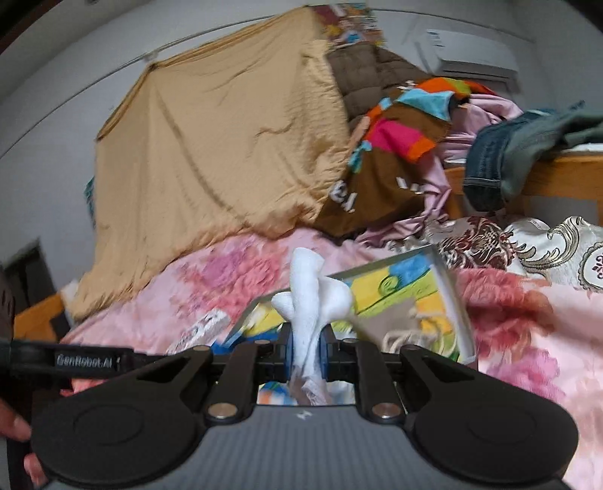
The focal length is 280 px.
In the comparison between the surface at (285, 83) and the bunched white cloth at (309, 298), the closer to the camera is the bunched white cloth at (309, 298).
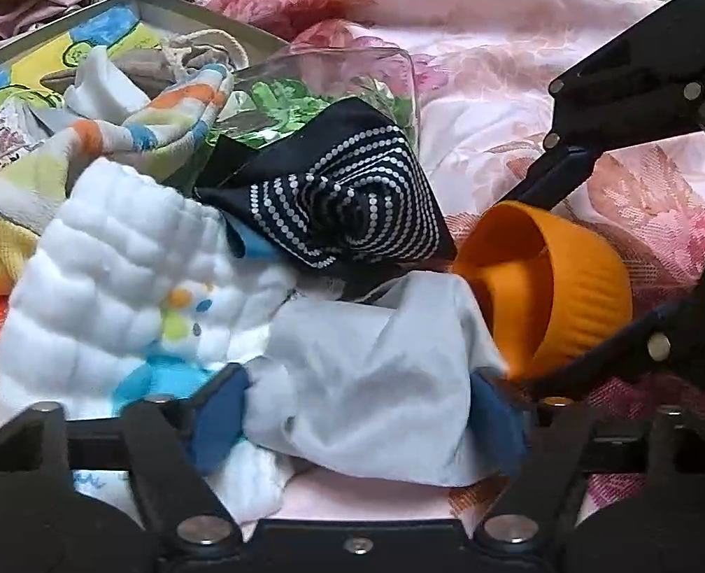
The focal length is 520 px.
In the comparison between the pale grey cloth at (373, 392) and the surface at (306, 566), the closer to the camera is the surface at (306, 566).
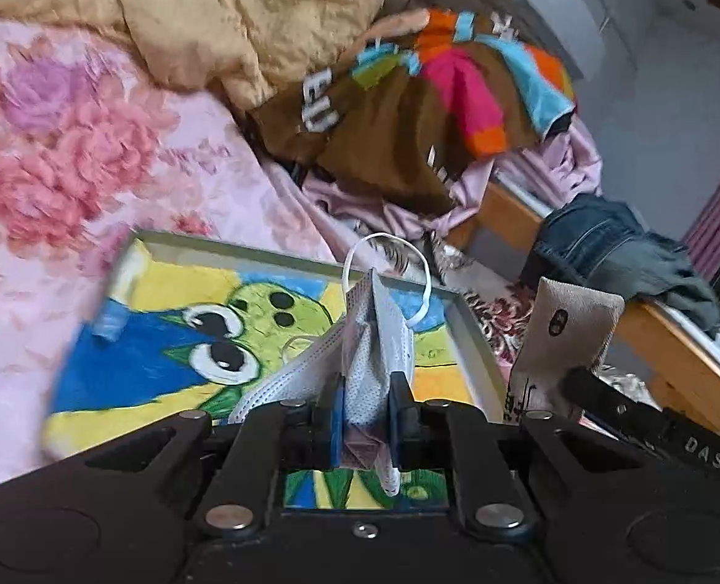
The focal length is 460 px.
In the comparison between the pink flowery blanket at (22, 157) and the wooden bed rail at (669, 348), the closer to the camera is the pink flowery blanket.
